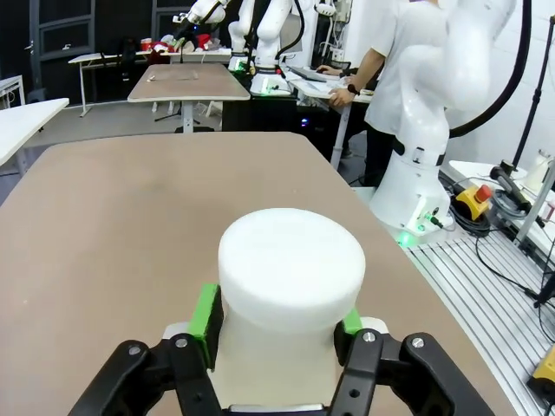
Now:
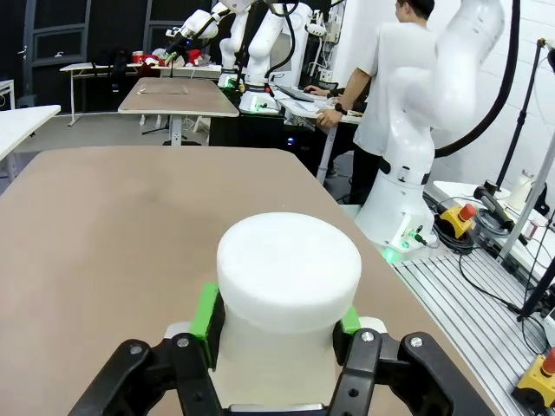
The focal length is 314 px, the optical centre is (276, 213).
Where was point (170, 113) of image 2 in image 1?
[181, 100]
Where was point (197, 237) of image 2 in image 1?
[206, 226]
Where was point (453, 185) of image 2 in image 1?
[469, 164]
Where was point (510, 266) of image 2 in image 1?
[527, 248]
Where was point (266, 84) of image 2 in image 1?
[277, 66]
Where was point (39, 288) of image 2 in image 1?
[48, 285]
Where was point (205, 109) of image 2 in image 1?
[215, 94]
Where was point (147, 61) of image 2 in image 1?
[156, 48]
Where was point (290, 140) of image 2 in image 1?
[303, 122]
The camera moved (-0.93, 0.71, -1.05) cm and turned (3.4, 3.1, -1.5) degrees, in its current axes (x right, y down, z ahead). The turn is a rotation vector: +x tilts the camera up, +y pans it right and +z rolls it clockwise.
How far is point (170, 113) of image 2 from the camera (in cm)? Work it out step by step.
Match in image 1: (181, 100)
Lens distortion: too large to triangulate
Depth ~ 138.6 cm
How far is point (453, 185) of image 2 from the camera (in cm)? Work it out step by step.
Match in image 1: (469, 164)
Lens distortion: too large to triangulate
Depth ~ 102.1 cm
